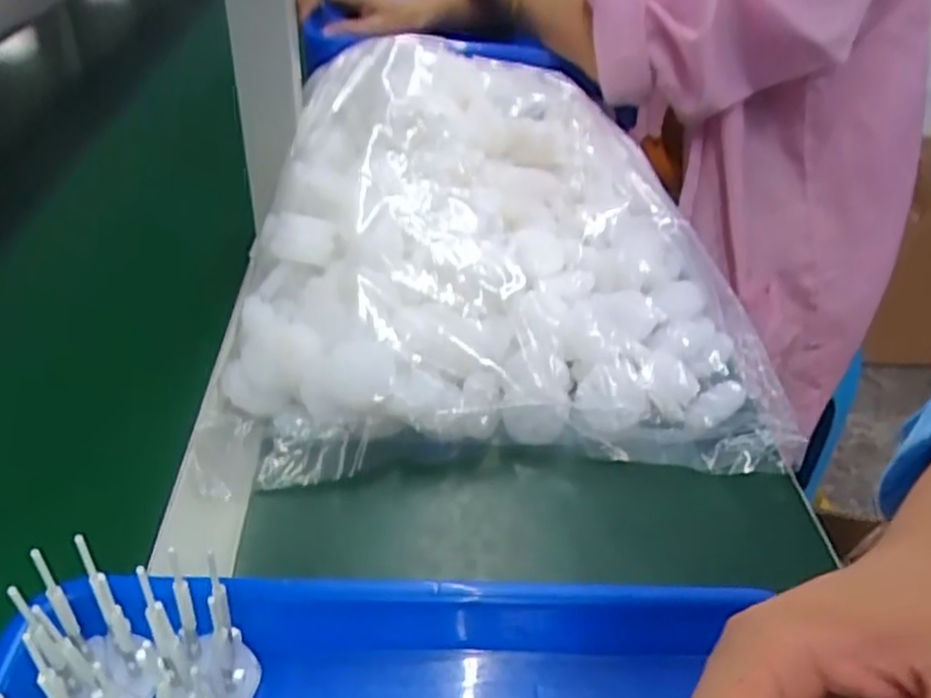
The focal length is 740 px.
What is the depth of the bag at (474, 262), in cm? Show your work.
Edge pixels: (221, 396), (785, 396)
Physical size ≈ 39.3 cm
Size in pixels = 785 - 221 = 564 px
Depth = focal length * physical size / size in pixels = 740 * 39.3 / 564 = 51.6 cm
